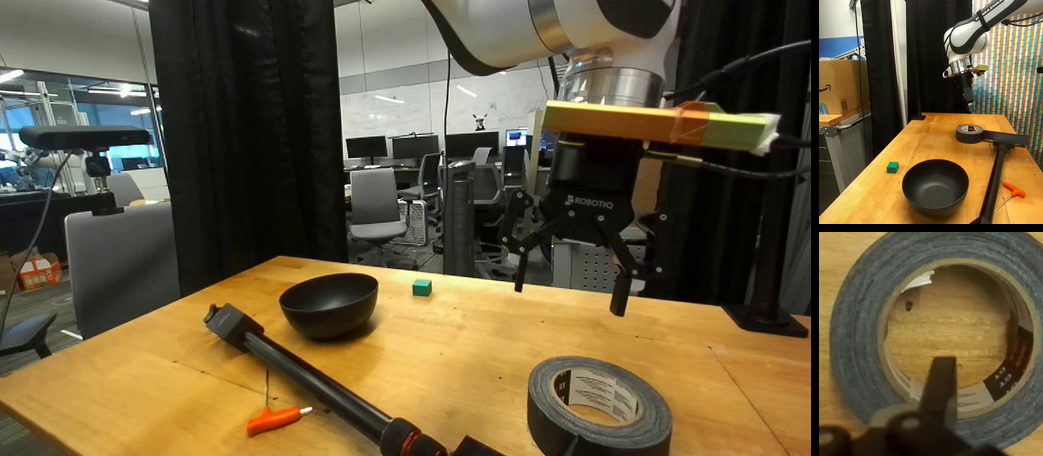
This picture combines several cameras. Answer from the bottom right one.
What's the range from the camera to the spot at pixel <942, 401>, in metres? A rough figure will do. 0.13 metres
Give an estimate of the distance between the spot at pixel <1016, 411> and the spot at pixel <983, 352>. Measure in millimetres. 54 millimetres
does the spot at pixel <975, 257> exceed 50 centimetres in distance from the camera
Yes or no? No
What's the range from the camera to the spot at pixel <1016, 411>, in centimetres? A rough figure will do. 26 centimetres
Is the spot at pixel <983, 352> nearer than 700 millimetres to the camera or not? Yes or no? Yes
